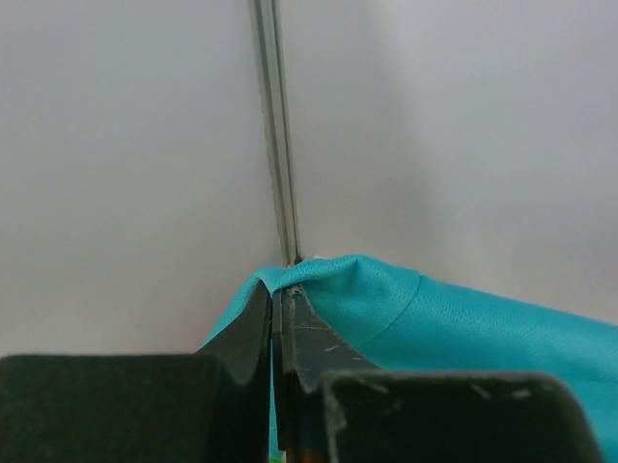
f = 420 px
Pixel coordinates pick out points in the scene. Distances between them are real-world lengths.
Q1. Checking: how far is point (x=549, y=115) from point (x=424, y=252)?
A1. 30.8 cm

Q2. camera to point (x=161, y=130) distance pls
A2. 44.4 cm

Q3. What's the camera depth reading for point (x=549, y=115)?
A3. 51.7 cm

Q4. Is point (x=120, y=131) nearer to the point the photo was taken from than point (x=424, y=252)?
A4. yes

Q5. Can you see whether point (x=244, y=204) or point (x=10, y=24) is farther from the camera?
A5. point (x=244, y=204)

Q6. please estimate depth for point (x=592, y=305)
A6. 68.4 cm

